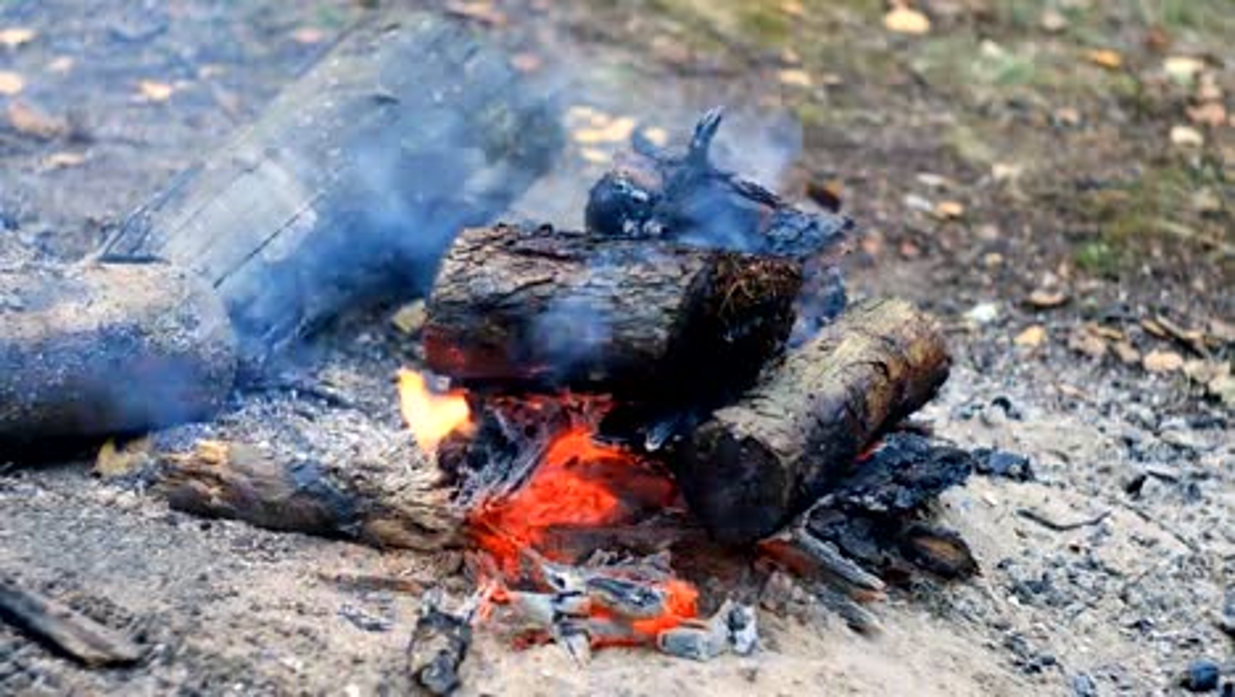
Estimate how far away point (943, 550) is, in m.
3.84
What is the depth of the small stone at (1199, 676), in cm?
370.7
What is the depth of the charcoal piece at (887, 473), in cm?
382.0
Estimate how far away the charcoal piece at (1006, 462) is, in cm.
454.7
